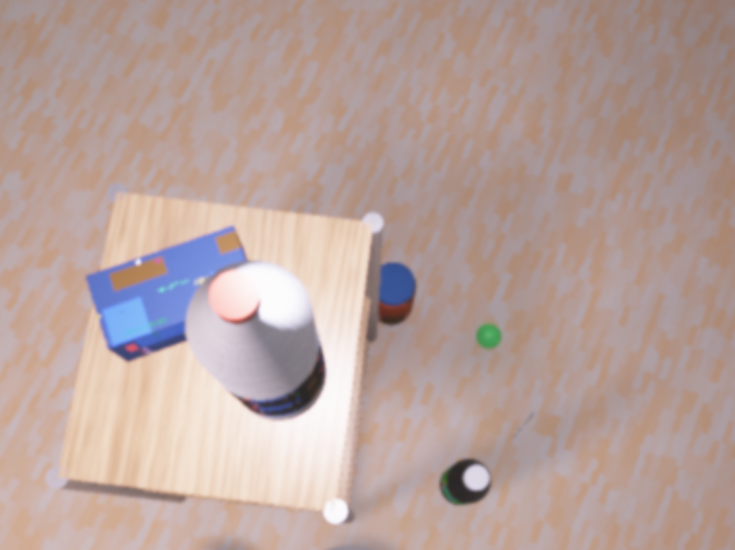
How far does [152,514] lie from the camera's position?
1.398 m

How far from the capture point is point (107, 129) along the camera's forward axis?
5.101ft

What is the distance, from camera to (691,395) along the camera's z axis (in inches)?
56.77

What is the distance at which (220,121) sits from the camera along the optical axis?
5.113 feet

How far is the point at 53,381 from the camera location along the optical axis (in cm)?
144.8

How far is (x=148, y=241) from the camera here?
906 millimetres

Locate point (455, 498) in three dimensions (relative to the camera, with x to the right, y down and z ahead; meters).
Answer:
(0.120, 0.302, 1.268)

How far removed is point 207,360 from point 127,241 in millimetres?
313

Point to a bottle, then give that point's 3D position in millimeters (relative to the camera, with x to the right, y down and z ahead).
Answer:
(465, 482), at (125, 264, 1191)

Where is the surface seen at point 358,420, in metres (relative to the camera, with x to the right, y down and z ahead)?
(-0.013, 0.220, 1.417)

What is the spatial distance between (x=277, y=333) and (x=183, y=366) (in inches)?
11.36

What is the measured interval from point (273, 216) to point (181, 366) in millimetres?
167

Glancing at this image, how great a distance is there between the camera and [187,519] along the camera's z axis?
4.578ft

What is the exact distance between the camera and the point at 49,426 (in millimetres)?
1430

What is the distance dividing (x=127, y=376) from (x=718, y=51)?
1196 millimetres

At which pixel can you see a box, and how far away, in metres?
[158, 292], 0.819 metres
